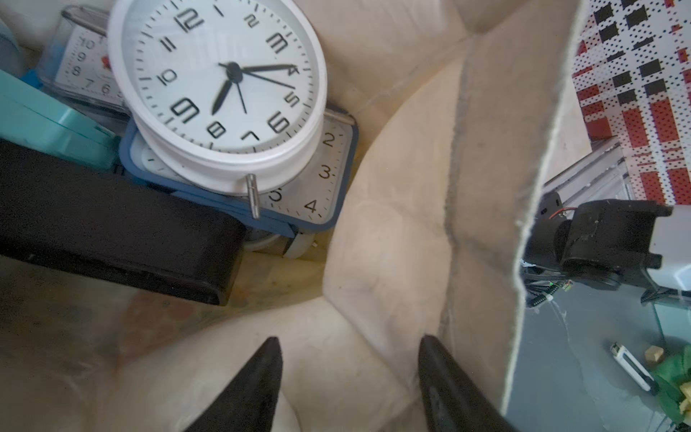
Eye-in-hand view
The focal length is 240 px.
closer one? the black box at pixel <112, 232> / the blue square clock at pixel <321, 179>
The black box is the nearer one.
closer one? point <148, 161> / the round white alarm clock at pixel <224, 86>
The round white alarm clock at pixel <224, 86> is the nearer one.
closer one? point <274, 201> / point <242, 130>
Point <242, 130> is the nearer one.
closer one? point <608, 396> / point <184, 120>
Point <184, 120> is the nearer one.
How far is point <301, 61> from where the picture was taken, in cm?
14.6 cm from the camera.
the depth at point <308, 142>, in cm?
Depth: 14.8 cm.
how far is it the black box at pixel <112, 232> to point <301, 61>
Give it in cm.
13.9 cm
